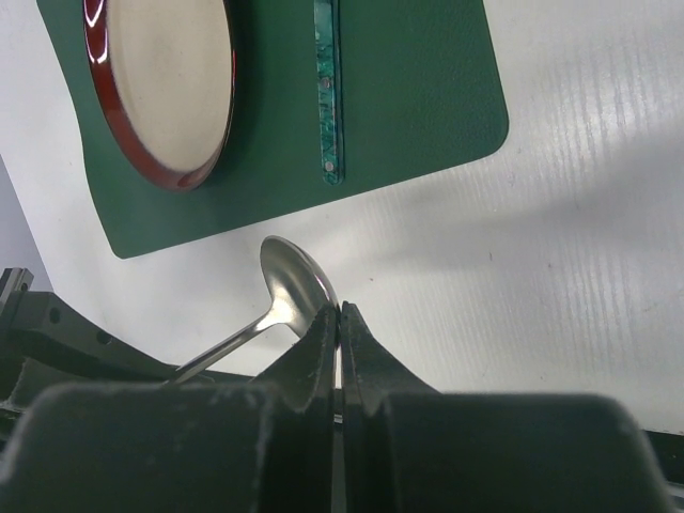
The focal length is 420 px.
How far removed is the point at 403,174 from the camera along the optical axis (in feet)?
0.740

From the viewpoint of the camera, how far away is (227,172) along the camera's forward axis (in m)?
0.319

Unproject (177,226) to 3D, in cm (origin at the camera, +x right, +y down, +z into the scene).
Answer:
(-15.5, -3.4, 39.0)

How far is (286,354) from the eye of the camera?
0.319 feet

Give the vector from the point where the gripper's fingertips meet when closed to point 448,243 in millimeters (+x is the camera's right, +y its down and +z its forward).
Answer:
(57, -28, 72)

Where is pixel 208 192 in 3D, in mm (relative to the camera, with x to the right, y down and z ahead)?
(-110, -57, 343)

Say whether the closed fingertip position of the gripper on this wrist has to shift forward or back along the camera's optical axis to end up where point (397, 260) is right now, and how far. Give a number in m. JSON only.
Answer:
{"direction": "forward", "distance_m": 0.096}

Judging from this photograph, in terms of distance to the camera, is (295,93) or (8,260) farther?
(8,260)

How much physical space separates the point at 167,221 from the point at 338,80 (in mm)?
247

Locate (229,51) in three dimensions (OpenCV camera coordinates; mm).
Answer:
(-73, -135, 265)

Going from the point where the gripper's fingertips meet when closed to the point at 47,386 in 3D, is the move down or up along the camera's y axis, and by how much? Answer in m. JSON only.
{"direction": "down", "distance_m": 0.040}

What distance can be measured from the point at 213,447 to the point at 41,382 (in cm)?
21.1

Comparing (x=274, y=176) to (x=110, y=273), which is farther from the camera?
(x=110, y=273)

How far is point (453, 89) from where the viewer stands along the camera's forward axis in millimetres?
195

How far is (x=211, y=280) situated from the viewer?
38.5 cm

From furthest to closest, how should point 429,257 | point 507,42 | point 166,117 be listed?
point 166,117, point 429,257, point 507,42

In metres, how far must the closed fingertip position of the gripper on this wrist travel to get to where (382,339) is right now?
0.130

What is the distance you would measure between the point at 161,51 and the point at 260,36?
0.335 ft

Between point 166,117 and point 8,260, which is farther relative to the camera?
point 8,260

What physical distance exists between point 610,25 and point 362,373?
0.161 m

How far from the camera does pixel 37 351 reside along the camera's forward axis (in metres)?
0.204

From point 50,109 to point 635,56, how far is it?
595 millimetres

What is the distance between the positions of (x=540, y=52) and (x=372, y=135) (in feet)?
0.295

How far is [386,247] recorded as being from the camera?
0.813ft

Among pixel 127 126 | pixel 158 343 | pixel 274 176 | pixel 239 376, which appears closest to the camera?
pixel 274 176

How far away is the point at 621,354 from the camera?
7.24 inches

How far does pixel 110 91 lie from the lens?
14.37 inches
